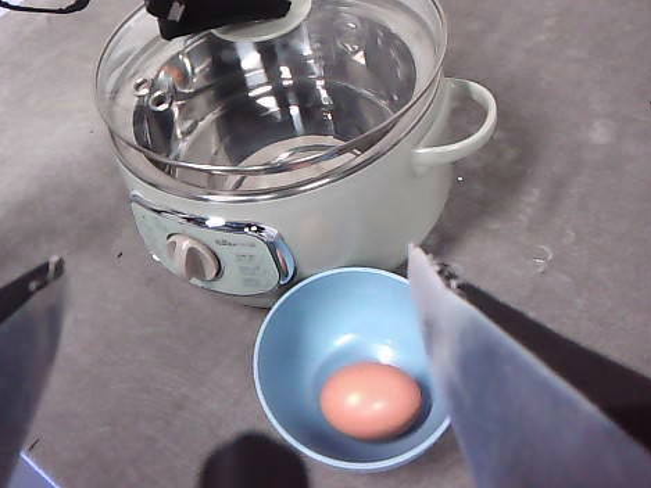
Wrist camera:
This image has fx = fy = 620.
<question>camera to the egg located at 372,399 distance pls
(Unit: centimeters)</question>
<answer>35.9 centimeters</answer>
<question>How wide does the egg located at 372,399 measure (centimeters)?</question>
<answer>5.9 centimeters</answer>
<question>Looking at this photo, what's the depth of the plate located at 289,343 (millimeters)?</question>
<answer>400 millimeters</answer>
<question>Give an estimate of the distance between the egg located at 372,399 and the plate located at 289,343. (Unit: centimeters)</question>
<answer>6.4 centimeters</answer>
